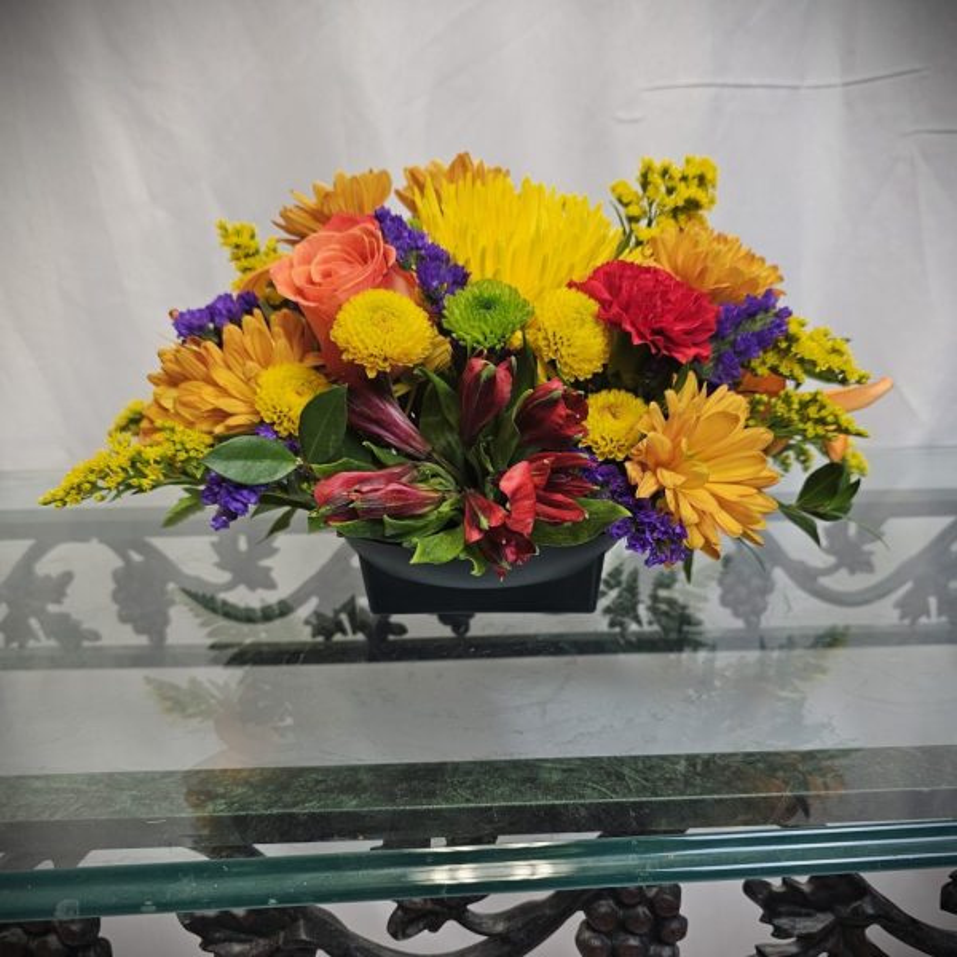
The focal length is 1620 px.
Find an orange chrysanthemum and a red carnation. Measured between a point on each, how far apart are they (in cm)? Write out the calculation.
Orange chrysanthemum: pixel (705, 464), depth: about 75.7 cm
Red carnation: pixel (654, 308), depth: about 75.0 cm
Gap in the image plane: about 7.6 cm
Depth gap = 75.7 - 75.0 = 0.7 cm
Distance = sqrt(gap in the image plane^2 + depth gap^2) = sqrt(7.6^2 + 0.7^2) = 7.6 cm
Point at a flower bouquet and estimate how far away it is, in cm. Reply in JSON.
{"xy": [495, 377], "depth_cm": 73.4}
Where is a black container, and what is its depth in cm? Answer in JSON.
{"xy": [482, 592], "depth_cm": 87.4}
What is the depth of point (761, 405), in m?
0.82
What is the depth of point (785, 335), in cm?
80.9
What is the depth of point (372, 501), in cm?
73.0
